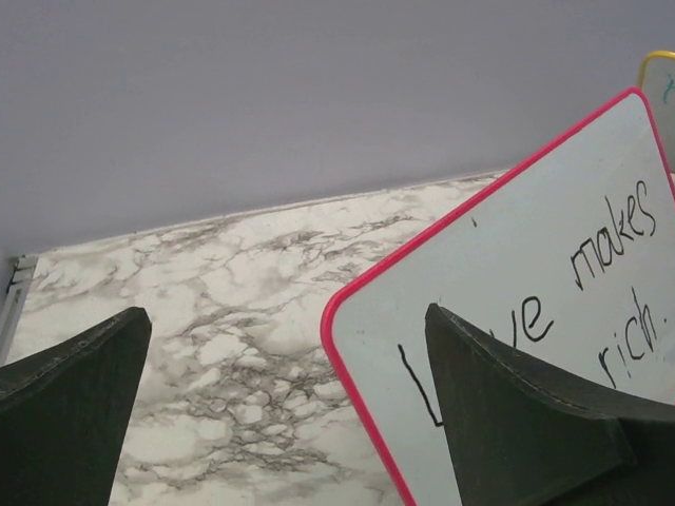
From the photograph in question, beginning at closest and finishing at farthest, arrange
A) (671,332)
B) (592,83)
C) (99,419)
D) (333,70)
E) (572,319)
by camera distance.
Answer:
(99,419), (572,319), (671,332), (333,70), (592,83)

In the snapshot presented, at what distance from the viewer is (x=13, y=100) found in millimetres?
544

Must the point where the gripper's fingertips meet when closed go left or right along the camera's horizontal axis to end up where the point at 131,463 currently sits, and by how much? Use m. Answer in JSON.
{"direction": "left", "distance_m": 0.191}

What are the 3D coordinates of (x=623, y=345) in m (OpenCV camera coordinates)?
(0.253, 0.082, 0.417)

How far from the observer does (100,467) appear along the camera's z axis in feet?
0.351

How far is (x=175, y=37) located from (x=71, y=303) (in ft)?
1.234

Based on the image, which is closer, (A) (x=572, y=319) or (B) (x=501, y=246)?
(B) (x=501, y=246)

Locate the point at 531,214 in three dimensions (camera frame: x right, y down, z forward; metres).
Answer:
(0.147, -0.029, 0.357)

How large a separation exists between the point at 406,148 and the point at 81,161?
49.1 centimetres

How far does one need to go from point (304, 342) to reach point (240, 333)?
3.18 inches

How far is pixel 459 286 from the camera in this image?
313 mm

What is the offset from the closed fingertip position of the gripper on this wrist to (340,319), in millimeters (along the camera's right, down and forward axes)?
(18, 17, 111)

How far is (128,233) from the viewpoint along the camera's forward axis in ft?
2.325

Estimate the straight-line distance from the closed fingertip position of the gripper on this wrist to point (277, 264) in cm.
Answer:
50.6

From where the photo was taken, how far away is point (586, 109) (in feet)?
2.620

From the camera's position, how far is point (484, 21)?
25.37 inches

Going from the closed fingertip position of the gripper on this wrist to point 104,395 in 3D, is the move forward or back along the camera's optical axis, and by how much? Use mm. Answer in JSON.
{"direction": "back", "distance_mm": 39}

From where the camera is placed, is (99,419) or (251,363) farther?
(251,363)

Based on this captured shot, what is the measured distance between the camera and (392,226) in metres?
0.708

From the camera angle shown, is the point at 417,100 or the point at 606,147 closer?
the point at 606,147

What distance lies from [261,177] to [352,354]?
1.648 ft

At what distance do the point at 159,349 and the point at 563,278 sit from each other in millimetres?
443

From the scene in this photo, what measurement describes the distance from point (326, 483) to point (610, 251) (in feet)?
1.092

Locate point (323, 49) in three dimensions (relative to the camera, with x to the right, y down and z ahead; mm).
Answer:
(-20, -271, 608)

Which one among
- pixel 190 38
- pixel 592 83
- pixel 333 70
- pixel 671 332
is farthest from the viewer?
pixel 592 83

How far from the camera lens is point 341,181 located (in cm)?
76.2

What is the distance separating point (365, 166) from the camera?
2.472ft
